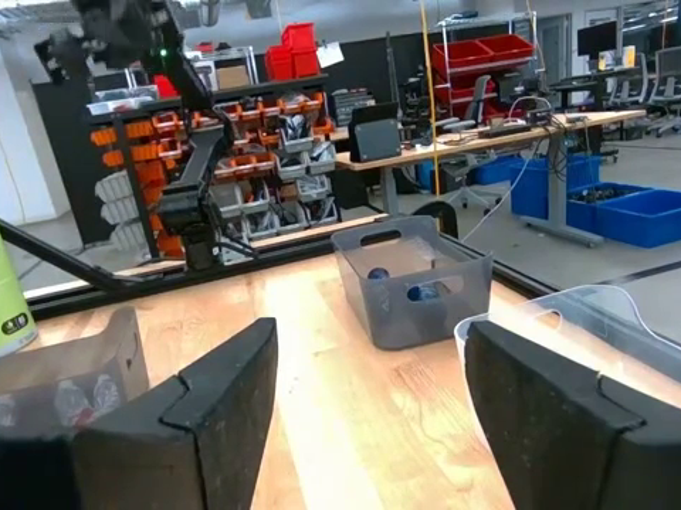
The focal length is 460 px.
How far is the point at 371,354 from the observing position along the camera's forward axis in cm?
47.0

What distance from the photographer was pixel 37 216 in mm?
4003

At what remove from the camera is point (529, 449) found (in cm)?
7.7

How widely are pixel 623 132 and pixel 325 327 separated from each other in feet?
17.92

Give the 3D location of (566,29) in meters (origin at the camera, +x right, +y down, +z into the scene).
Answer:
(2.101, -2.106, 4.333)

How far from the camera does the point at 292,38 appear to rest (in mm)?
2167

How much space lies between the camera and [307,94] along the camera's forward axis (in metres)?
2.23

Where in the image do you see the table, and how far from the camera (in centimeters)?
(368, 383), 42.6 centimeters

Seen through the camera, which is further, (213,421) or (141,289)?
(141,289)

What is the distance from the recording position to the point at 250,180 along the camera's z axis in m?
2.35

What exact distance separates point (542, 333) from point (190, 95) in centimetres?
69.7

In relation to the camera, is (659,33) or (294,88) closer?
(294,88)

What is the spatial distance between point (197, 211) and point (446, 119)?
2888 mm

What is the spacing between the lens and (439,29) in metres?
3.77

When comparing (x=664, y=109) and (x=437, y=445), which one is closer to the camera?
(x=437, y=445)

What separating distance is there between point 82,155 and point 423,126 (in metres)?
2.51

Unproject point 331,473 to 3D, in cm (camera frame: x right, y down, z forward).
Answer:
(-0.7, 15.7, 32.7)

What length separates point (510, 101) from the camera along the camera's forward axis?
3502 millimetres
